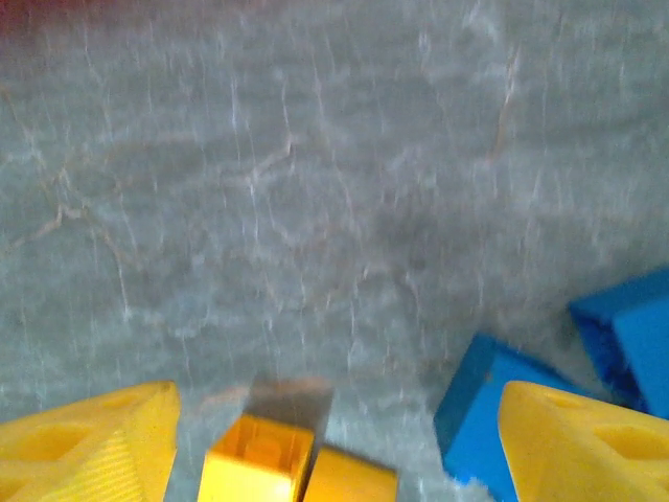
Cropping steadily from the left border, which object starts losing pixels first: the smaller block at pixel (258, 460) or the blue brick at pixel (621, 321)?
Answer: the smaller block
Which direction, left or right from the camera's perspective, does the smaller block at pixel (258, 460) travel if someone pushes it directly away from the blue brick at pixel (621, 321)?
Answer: left
